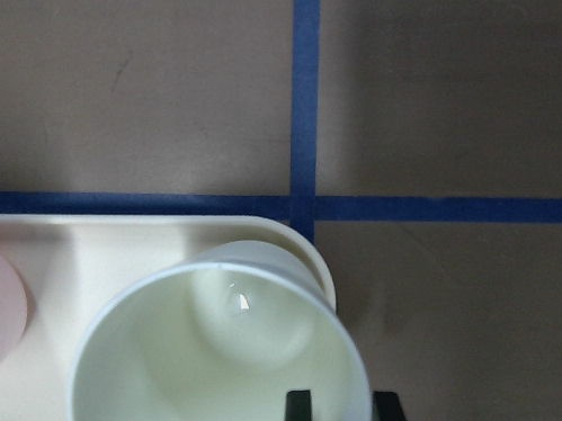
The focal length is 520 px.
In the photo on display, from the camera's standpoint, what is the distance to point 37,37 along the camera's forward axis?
0.202 m

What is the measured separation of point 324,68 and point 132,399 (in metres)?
0.133

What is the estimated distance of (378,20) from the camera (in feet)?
0.639

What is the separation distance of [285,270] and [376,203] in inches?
2.65

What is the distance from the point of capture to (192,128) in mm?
204

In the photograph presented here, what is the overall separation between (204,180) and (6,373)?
118 mm

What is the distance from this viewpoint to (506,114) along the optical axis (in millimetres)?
197

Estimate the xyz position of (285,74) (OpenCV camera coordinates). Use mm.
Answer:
(2, -51, 199)

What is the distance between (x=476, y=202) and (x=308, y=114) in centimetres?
7.5

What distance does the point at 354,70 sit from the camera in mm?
198

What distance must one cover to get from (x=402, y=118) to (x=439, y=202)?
3.6cm

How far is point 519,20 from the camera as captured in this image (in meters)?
0.192

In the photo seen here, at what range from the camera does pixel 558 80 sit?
19.4cm

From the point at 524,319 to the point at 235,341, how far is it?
119mm

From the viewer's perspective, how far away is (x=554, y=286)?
0.674 feet

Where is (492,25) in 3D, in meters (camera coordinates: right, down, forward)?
(0.078, -0.068, 0.193)

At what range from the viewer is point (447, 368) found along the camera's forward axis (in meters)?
0.213

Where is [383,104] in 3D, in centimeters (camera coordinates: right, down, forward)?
(3.9, -4.0, 19.9)
